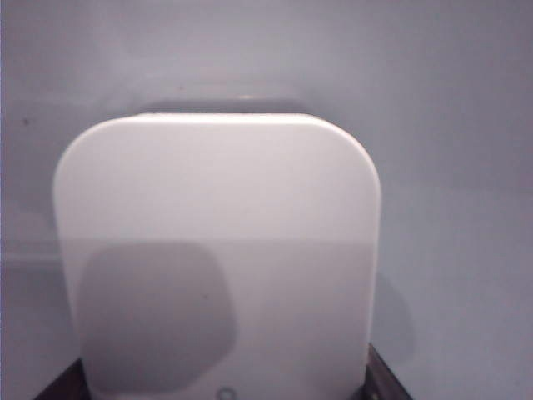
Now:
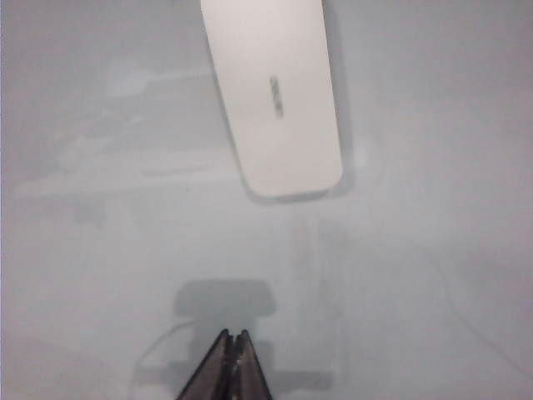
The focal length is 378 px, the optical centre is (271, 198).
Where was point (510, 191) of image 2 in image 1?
out of view
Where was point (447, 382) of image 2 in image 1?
out of view
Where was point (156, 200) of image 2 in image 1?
out of view
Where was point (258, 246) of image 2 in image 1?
out of view
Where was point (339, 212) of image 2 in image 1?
out of view
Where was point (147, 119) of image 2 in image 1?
out of view
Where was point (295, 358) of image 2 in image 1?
out of view
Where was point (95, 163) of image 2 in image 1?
out of view
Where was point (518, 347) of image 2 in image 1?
out of view
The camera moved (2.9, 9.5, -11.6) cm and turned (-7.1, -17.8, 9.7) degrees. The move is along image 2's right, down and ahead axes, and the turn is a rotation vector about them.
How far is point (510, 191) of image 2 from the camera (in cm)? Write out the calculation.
Match in image 1: out of view, so can't triangulate
Depth by eye ≈ 24.3 cm
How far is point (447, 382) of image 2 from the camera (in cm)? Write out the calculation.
Match in image 1: out of view, so can't triangulate
Depth by eye ≈ 30.0 cm
